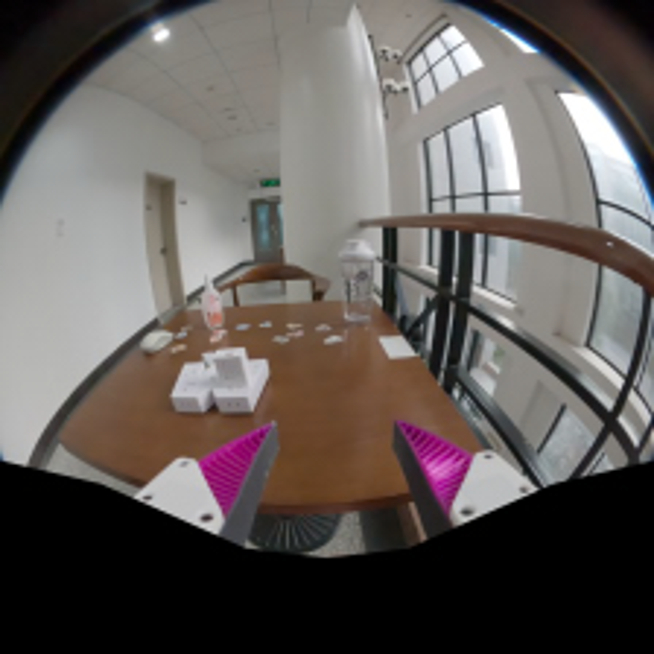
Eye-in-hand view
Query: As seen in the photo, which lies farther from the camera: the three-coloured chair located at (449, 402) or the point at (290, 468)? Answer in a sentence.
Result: I can't answer that: there isn't a three-coloured chair in the photo.
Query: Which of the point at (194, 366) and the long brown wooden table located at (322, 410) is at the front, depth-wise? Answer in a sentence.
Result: Of the two, the point at (194, 366) and the long brown wooden table located at (322, 410), the one nearest the camera is the long brown wooden table located at (322, 410).
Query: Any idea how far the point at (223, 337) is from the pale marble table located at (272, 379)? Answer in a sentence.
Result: I can't find the pale marble table in this picture.
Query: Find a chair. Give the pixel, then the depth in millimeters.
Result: (270, 272), 1340 mm
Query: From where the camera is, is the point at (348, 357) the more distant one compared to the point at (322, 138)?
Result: No.
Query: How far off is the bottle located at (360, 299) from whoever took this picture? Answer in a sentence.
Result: The bottle located at (360, 299) sits 610 mm from the camera.
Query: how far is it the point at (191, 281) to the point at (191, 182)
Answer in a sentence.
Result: A string stretched from the point at (191, 281) to the point at (191, 182) would measure 1827 mm.
